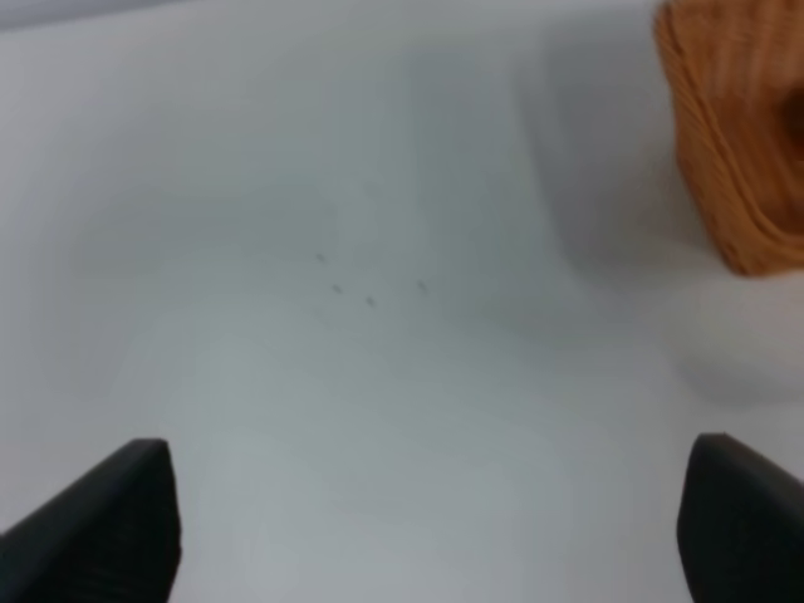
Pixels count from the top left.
Prompt: how far is the basket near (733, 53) in front of gripper along the direction its pointing
Response: roughly 37.2 cm

Prompt: Would you need to slide right to line up with the basket?
Response: yes

